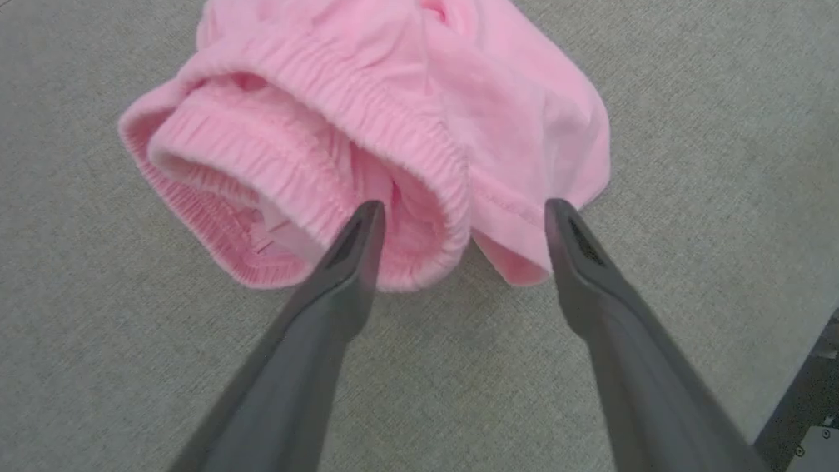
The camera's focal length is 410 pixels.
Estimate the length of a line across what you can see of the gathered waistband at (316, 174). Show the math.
True size ≈ 8.7 cm
Edge pixels: (206, 48), (415, 288)
Size in pixels = √((415 − 206)² + (288 − 48)²) = 318 px
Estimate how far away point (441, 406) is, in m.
0.173
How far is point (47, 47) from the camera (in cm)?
22.7
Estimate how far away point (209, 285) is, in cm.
18.0
